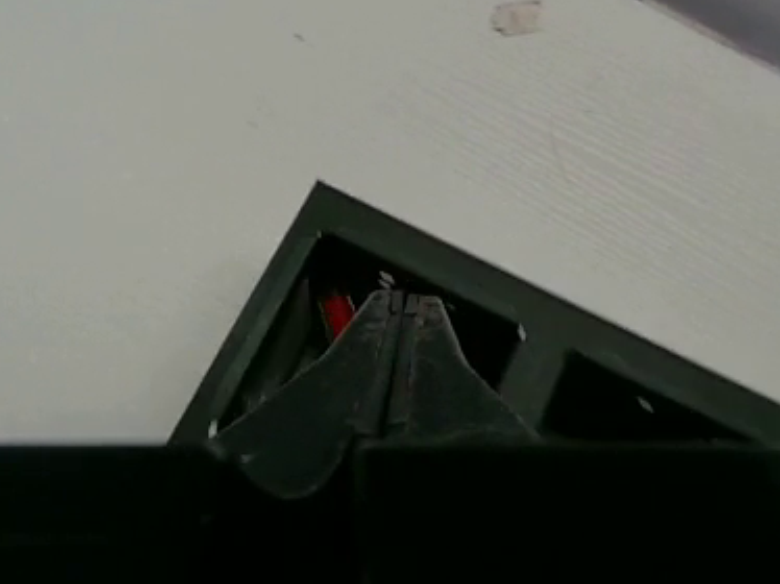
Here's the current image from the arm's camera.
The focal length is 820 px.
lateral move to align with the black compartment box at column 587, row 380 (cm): 5.7 right
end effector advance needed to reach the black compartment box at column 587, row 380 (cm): 5.5
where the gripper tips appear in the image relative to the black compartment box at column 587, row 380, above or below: above
